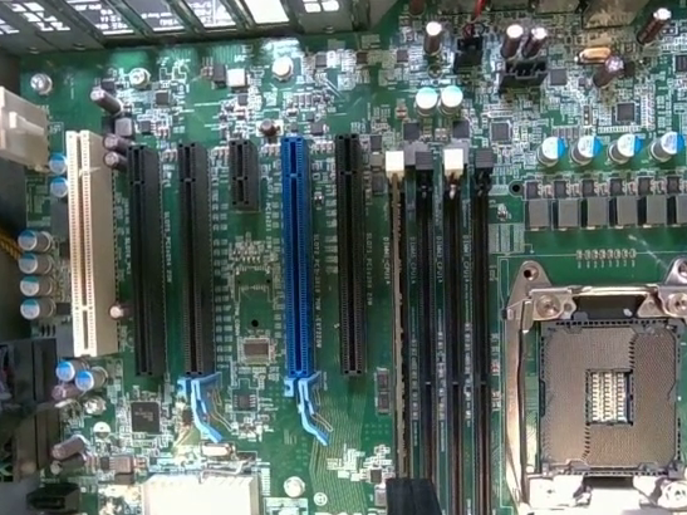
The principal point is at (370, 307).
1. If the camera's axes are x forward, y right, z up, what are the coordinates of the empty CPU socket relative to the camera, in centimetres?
(18.7, 8.9, -3.3)
